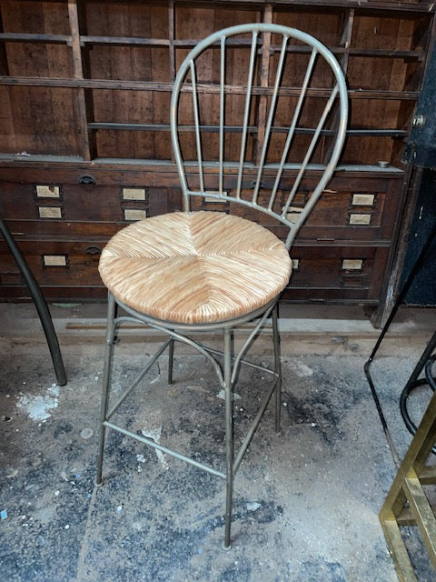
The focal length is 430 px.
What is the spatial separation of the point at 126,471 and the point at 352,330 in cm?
115

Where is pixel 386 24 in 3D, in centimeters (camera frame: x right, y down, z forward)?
(67, -106, 173)

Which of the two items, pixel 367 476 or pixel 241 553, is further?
pixel 367 476

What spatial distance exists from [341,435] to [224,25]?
161 centimetres

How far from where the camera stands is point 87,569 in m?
1.06

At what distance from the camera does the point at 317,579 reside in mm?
1062

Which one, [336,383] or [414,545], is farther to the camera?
[336,383]

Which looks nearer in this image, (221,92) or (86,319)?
(221,92)

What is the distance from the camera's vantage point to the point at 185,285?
96 cm

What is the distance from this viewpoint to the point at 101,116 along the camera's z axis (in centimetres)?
182

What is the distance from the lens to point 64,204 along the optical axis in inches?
68.3

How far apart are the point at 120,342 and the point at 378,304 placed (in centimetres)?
116

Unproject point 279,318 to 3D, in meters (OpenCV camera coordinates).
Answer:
(0.29, 0.13, 2.02)

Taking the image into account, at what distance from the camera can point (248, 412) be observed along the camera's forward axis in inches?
60.8

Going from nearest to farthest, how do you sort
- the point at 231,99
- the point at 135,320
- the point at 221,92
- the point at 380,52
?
the point at 135,320
the point at 221,92
the point at 380,52
the point at 231,99

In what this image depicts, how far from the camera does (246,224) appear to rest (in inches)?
49.3

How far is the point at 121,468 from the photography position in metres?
1.31

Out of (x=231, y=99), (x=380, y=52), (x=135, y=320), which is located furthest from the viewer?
(x=231, y=99)

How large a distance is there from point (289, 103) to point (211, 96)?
332mm

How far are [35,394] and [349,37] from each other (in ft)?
5.58

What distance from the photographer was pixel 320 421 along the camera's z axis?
151cm

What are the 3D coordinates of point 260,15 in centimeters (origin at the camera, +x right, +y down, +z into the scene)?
(16, -105, 166)

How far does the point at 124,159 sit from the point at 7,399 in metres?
1.01
